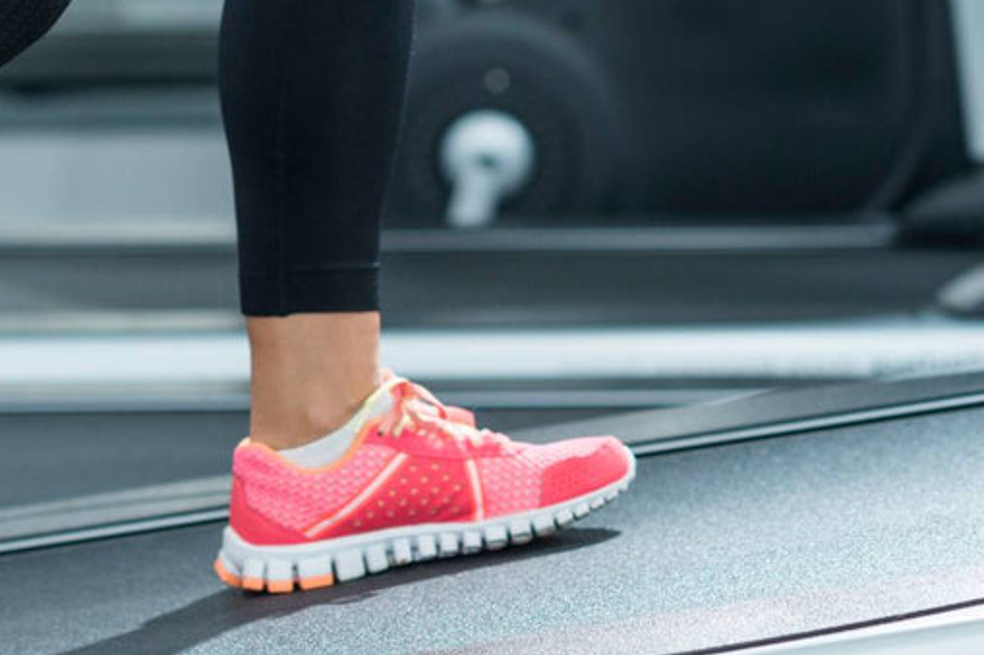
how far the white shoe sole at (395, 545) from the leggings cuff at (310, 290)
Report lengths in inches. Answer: about 7.2in
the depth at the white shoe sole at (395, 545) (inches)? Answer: about 70.1in
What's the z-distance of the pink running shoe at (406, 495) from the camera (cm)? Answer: about 176.6cm
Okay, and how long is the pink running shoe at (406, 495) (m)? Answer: about 0.262m
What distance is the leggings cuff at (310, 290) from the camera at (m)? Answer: about 1.720m
